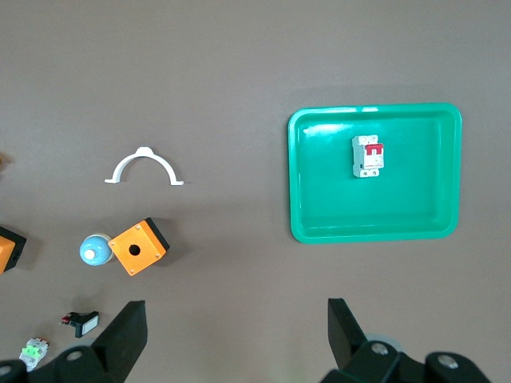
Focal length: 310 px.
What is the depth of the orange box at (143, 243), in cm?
56.3
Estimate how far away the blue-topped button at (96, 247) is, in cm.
61.0
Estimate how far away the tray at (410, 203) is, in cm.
60.0
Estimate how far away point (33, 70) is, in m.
0.593
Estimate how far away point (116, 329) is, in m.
0.121
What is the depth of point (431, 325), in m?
0.663
